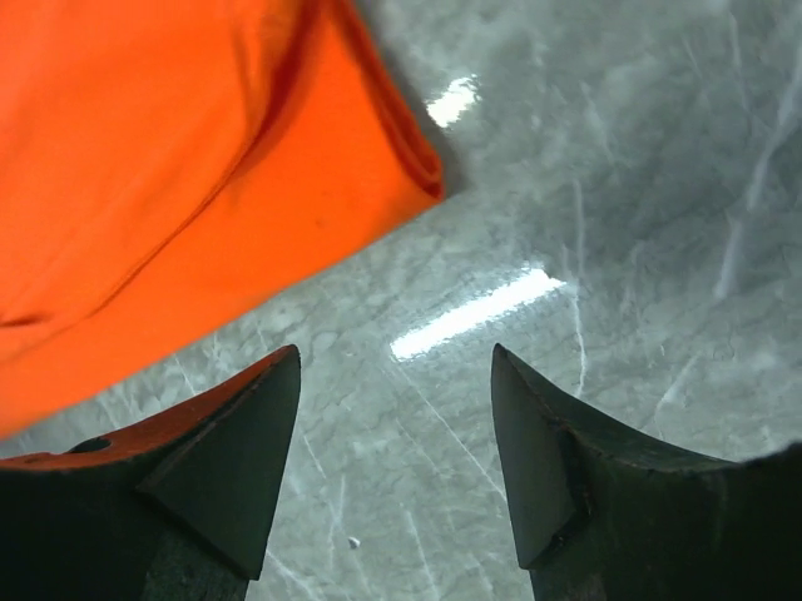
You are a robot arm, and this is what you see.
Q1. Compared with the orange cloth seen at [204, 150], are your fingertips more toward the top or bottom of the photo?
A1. Bottom.

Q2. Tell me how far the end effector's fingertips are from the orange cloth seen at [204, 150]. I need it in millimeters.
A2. Approximately 113 millimeters.

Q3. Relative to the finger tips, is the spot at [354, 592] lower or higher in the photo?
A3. Lower.

